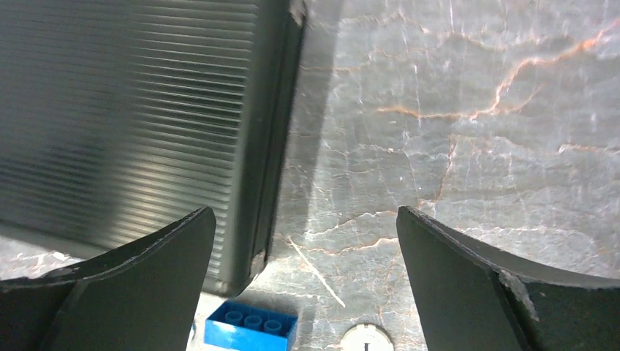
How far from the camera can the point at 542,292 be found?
57 millimetres

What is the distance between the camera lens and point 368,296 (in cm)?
23.9

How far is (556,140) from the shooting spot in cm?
20.7

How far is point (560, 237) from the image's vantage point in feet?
0.688

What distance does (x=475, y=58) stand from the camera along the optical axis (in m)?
0.213

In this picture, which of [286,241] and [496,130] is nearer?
[496,130]

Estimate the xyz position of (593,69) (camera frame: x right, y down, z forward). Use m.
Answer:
(0.182, -0.069, 0.200)

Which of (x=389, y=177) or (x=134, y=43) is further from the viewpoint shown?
(x=389, y=177)

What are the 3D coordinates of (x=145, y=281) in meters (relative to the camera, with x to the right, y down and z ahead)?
(-0.045, 0.029, 0.086)

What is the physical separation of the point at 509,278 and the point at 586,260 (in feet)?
0.662

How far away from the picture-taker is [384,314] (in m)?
0.237

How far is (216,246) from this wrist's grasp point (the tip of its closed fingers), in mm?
73

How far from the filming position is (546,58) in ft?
0.672

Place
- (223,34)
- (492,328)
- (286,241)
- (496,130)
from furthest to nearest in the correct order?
(286,241)
(496,130)
(223,34)
(492,328)

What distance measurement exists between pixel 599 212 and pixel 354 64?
190 millimetres

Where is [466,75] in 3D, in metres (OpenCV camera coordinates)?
(0.109, -0.069, 0.215)

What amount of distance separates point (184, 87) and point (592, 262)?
28.5cm

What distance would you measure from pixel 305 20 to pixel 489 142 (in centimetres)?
15.8

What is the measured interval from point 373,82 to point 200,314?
236mm

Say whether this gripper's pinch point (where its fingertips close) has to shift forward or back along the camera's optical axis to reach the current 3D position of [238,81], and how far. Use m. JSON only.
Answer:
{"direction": "forward", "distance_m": 0.032}

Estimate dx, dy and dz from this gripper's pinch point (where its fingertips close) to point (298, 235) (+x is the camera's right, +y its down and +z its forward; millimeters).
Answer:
(-7, 29, 98)

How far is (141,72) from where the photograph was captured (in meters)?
0.194

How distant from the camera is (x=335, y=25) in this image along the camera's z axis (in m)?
0.231

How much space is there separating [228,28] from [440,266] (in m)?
0.165

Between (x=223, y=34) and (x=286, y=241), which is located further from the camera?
(x=286, y=241)

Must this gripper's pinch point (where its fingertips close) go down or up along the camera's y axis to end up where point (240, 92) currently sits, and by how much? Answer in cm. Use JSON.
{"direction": "up", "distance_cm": 6.6}

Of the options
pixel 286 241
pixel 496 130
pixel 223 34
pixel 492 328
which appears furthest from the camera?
pixel 286 241
